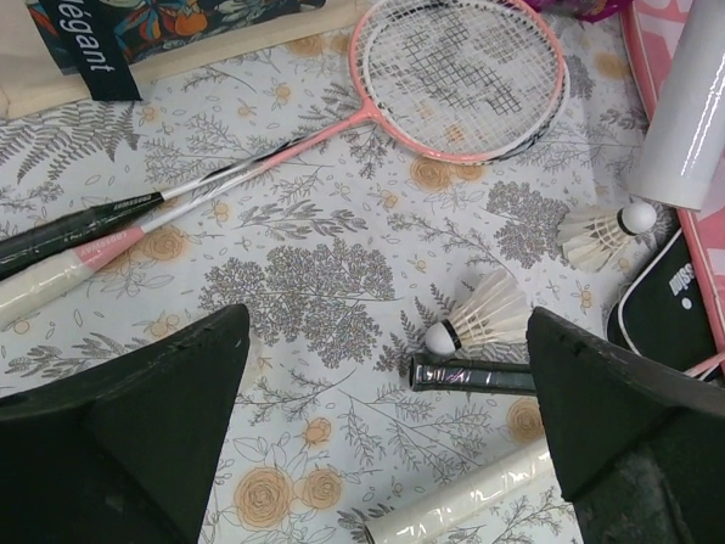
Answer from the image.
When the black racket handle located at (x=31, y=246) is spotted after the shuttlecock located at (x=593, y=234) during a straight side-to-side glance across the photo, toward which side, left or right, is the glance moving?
left
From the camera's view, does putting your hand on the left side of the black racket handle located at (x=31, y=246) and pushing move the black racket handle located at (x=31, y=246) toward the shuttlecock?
yes
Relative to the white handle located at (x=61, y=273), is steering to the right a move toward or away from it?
away from
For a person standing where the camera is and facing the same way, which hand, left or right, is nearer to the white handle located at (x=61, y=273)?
left
